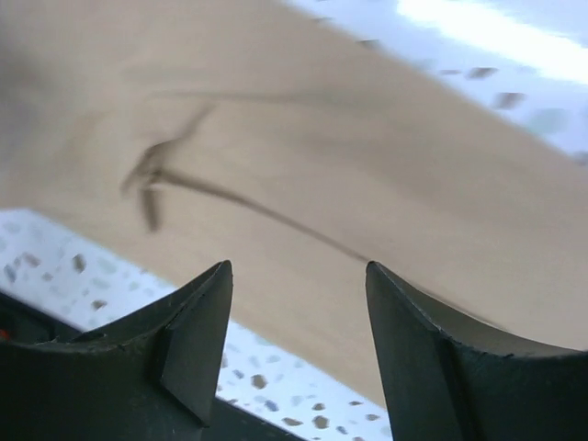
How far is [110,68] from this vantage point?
0.25 metres

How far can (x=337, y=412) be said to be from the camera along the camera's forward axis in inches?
13.11

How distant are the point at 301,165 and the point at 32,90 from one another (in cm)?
21.6

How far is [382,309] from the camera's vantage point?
0.12 metres

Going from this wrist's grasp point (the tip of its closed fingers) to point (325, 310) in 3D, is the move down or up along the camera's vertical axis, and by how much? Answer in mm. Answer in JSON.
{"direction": "down", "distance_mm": 48}

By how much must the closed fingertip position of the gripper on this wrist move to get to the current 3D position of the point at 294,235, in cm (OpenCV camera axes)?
(-0.4, -1.1, 11.4)

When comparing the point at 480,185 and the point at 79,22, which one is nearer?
the point at 480,185

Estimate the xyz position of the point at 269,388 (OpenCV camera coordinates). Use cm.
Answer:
(-3.0, 15.5, 34.4)

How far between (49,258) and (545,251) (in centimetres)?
42.0

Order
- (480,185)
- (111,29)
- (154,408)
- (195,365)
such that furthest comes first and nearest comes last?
(111,29) → (480,185) → (195,365) → (154,408)

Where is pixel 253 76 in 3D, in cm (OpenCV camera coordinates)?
(-3.0, -9.2, 22.2)

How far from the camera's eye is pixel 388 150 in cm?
21.9

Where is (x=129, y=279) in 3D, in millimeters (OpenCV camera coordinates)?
(-160, 50, 333)

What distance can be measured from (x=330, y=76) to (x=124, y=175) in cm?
17.8

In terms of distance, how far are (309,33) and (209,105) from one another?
8.0 cm

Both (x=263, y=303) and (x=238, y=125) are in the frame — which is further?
(x=263, y=303)

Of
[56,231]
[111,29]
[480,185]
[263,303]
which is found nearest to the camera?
[480,185]

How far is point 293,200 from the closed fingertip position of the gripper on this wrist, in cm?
10.8

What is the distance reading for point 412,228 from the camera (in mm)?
236

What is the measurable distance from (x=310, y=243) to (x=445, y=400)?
0.644 ft

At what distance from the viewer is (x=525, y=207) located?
211 millimetres

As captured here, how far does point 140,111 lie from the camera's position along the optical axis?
25.4 cm

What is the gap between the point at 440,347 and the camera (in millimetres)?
70

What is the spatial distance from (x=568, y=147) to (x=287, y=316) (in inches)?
8.73

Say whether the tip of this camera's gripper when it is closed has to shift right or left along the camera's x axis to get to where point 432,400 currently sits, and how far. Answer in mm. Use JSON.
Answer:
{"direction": "right", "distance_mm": 29}

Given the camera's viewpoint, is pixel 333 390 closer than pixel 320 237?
No

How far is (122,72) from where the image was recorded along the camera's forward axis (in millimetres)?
244
